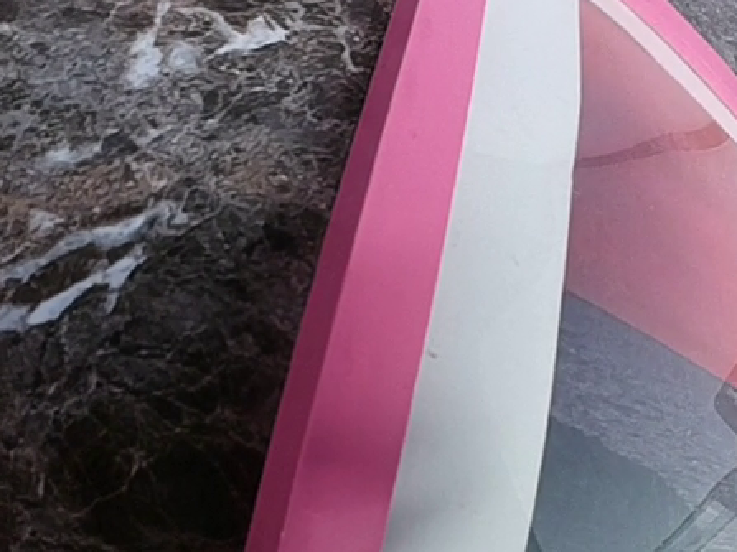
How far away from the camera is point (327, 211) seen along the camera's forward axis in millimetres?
131

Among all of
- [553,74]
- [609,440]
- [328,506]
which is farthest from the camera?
[553,74]

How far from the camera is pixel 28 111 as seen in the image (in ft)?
0.34

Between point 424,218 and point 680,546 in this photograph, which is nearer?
point 424,218

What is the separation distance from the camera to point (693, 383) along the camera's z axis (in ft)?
0.60

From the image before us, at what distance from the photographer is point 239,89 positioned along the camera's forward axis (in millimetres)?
128

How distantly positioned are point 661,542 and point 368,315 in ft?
0.45

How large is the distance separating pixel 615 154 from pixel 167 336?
157mm

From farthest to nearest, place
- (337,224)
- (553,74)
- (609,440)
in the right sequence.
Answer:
(553,74) > (609,440) > (337,224)

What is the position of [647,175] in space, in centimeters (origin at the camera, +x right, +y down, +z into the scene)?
(10.3, -3.9, 19.1)

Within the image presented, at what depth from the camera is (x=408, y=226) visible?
12.1 cm

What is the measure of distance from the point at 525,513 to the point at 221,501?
7.6cm

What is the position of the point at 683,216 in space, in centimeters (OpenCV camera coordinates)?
(12.4, -2.5, 19.9)

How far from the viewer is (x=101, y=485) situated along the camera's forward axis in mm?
95

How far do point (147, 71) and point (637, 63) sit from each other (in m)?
0.19

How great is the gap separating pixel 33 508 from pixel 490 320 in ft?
0.37

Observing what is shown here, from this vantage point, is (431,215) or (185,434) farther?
(431,215)

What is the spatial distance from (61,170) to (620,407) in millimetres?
163

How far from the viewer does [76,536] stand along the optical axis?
89 millimetres

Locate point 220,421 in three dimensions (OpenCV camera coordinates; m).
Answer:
(-0.030, 0.029, 0.109)

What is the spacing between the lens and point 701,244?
202 millimetres

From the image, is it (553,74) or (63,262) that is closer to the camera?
(63,262)

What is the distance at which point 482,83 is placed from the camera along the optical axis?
15.7 centimetres
